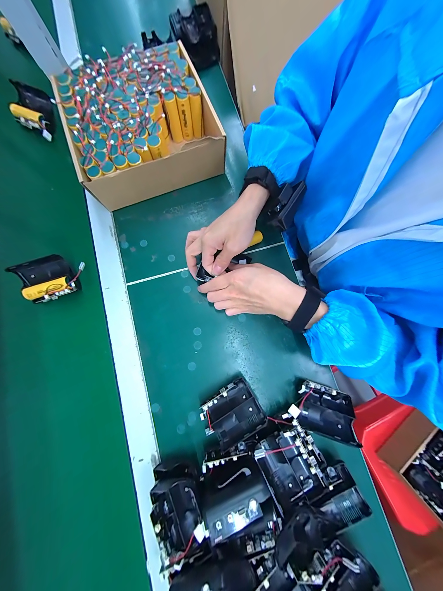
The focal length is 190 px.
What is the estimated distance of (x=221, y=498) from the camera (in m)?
0.220

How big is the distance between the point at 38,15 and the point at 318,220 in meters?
0.572

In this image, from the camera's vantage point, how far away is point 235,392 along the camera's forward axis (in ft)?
0.962

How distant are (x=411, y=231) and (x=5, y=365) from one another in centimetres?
89.8

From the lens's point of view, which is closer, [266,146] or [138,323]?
[266,146]

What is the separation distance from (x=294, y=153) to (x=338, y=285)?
194mm

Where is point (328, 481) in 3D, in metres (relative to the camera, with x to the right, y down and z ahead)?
(0.144, 0.250, 0.253)

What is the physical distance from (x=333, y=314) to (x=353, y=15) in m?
0.307

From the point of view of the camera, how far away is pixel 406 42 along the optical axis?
0.155 m

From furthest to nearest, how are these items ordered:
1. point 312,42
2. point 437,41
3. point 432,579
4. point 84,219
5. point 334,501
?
point 84,219 > point 432,579 > point 334,501 > point 312,42 > point 437,41

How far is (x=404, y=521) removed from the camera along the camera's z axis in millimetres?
523

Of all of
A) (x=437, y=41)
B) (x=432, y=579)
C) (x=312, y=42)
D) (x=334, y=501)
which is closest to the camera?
(x=437, y=41)

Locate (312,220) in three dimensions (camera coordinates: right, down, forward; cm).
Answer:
(14.6, -12.0, 30.1)

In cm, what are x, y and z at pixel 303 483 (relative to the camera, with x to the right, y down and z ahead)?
(11.1, 25.4, 25.3)

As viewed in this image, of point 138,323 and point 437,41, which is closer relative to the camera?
point 437,41

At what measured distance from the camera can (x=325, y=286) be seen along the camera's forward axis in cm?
30.3

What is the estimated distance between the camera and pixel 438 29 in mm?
132

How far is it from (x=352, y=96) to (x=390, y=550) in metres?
0.588

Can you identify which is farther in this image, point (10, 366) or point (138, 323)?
point (10, 366)

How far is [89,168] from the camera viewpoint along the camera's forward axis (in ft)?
0.956

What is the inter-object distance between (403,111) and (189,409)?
405mm

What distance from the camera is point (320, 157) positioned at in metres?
0.258

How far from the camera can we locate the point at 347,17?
0.633ft
